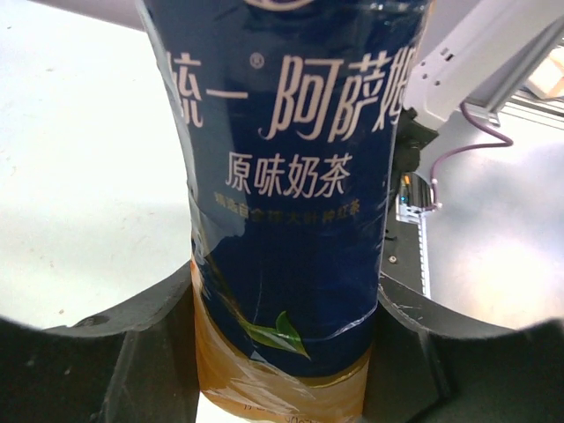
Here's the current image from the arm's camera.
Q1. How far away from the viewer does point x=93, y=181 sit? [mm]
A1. 446

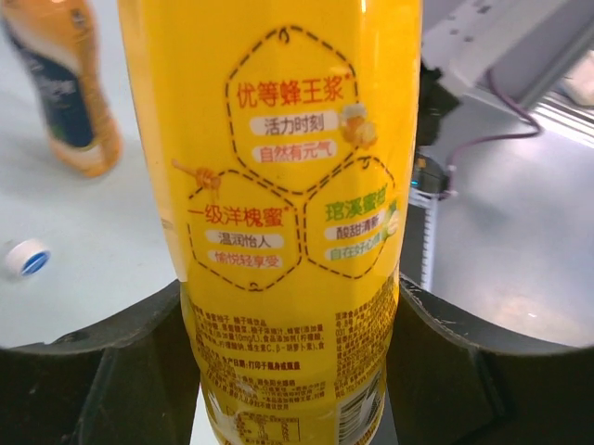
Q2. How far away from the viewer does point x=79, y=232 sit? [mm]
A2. 346

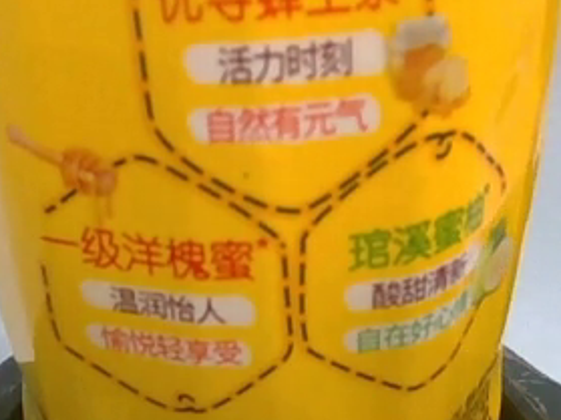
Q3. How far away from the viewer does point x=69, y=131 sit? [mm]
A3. 62

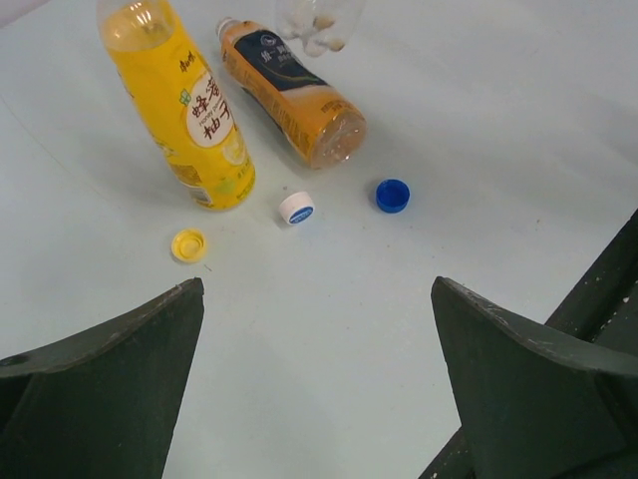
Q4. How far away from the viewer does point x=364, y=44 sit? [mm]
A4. 450

